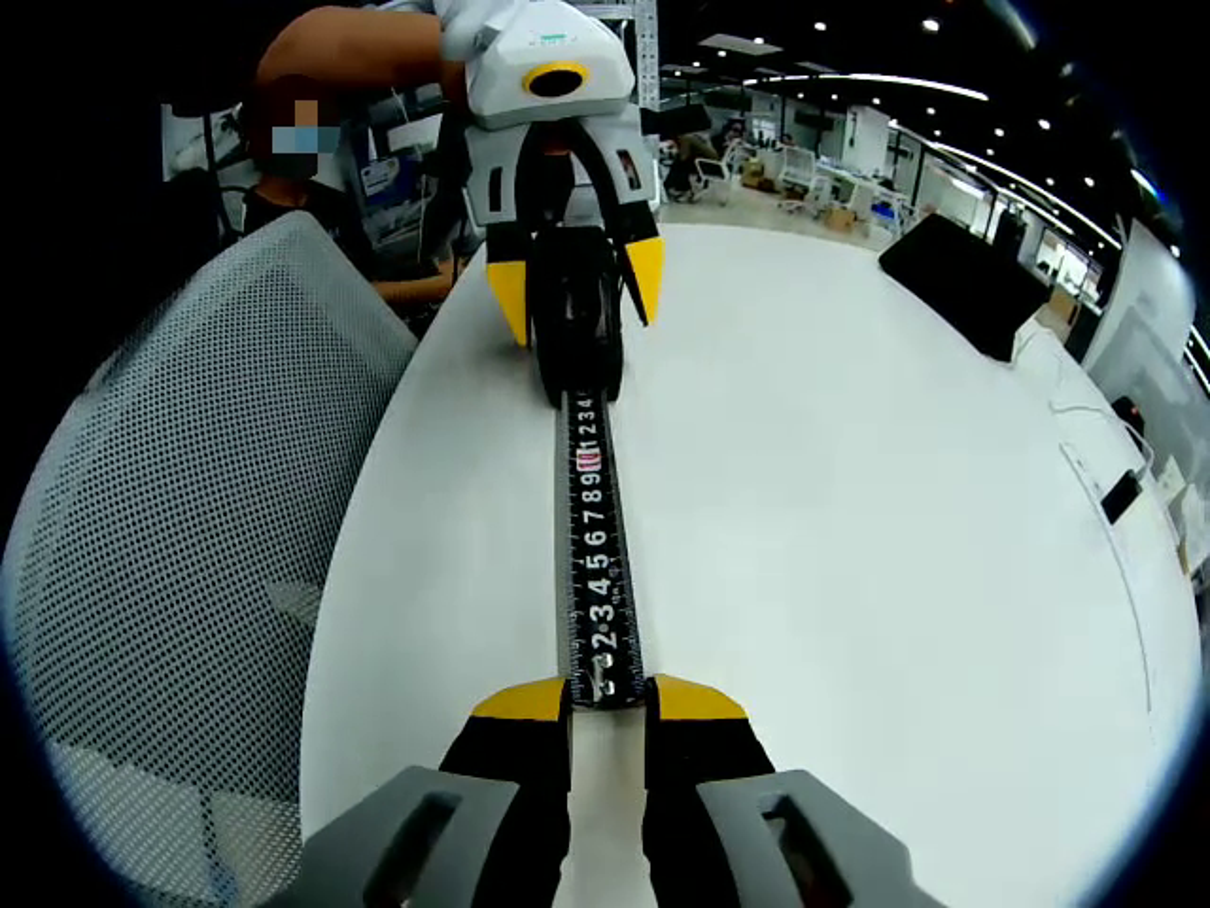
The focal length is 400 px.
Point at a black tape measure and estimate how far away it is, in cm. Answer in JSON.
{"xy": [602, 623], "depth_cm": 13.0}
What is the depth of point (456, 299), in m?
0.319
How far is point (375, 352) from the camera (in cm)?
26.1
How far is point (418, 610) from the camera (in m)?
0.145
